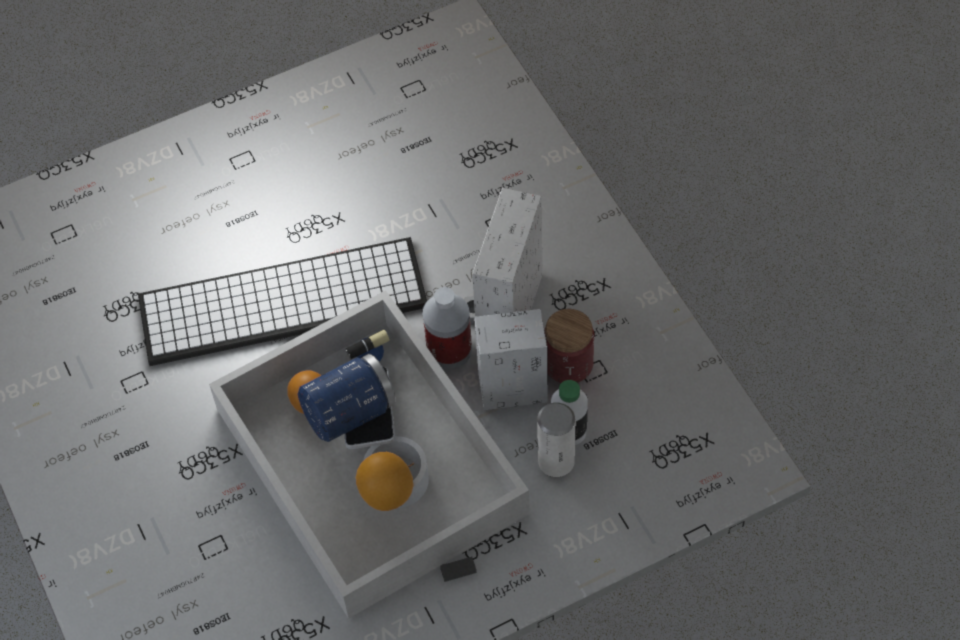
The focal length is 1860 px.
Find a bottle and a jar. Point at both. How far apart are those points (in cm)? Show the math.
Bottle: pixel (448, 328), depth ≈ 271.6 cm
Jar: pixel (346, 397), depth ≈ 263.7 cm
Difference across the image ≈ 17.3 cm
Depth difference = 271.6 - 263.7 = 7.9 cm
Distance = sqrt(difference across the image^2 + depth difference^2) = sqrt(17.3^2 + 7.9^2) = 19.0 cm
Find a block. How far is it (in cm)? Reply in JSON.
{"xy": [458, 569], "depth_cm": 261.8}
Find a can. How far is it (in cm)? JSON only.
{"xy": [556, 439], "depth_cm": 260.1}
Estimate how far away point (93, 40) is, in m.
4.057
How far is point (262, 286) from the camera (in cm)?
287.8
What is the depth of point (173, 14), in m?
4.089
